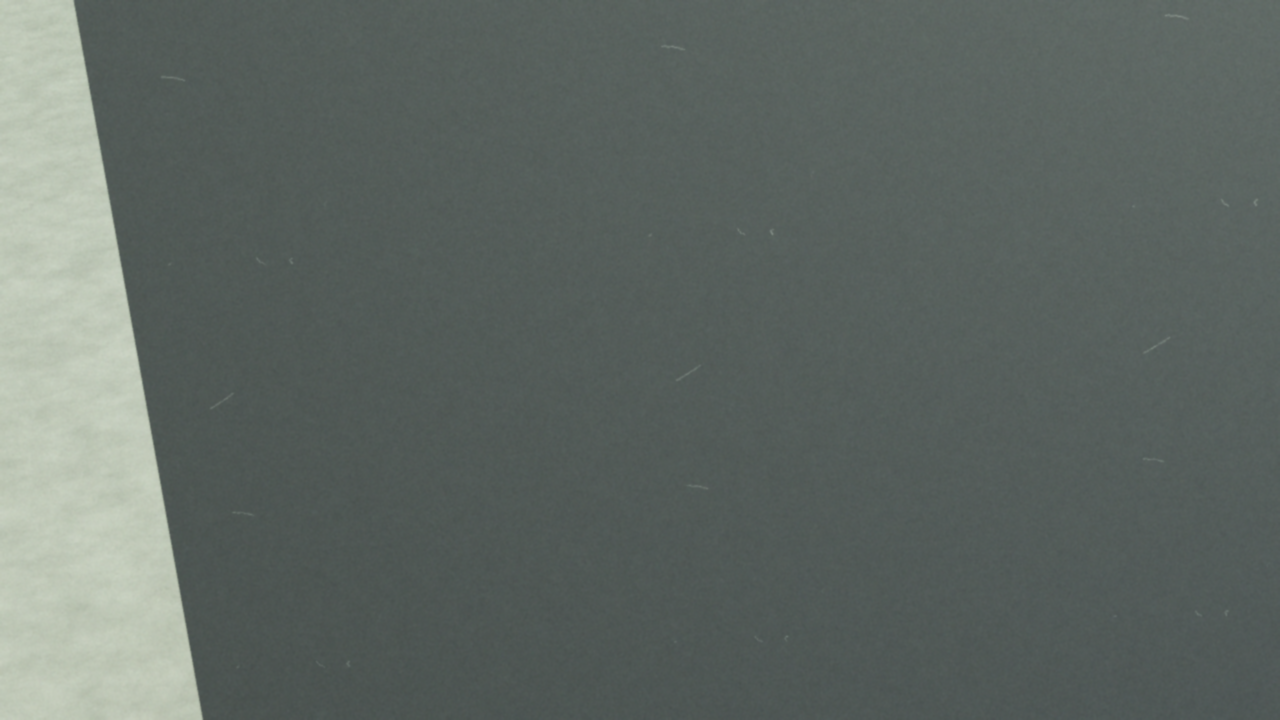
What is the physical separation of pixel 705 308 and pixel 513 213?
36mm

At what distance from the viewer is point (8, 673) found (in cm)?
236.5

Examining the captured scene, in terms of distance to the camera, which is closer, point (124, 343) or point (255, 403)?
point (255, 403)

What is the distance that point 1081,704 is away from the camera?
385mm

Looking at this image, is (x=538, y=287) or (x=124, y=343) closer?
(x=538, y=287)

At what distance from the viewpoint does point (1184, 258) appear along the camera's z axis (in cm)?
34.7

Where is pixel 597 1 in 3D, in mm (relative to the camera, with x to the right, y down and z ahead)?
(-7, -55, 327)

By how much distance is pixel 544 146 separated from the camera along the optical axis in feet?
1.11

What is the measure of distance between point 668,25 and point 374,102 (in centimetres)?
4.8

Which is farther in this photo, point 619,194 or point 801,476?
point 801,476

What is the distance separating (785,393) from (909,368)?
21mm

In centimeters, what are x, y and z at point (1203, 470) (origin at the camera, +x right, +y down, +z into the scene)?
(9.7, 1.9, 36.4)

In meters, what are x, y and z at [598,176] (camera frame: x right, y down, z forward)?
(-0.007, -0.029, 0.339)

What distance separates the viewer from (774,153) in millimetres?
338

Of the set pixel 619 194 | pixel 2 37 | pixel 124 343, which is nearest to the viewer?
pixel 619 194

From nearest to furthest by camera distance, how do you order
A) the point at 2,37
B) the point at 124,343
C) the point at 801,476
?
the point at 801,476 < the point at 124,343 < the point at 2,37

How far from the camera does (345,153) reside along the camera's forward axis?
1.106 ft

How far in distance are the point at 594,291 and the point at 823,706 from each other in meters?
0.09

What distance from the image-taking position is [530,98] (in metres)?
0.33

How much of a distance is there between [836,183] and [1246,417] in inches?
3.28

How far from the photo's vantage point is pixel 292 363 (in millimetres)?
353

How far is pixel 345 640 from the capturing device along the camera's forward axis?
37.7 centimetres
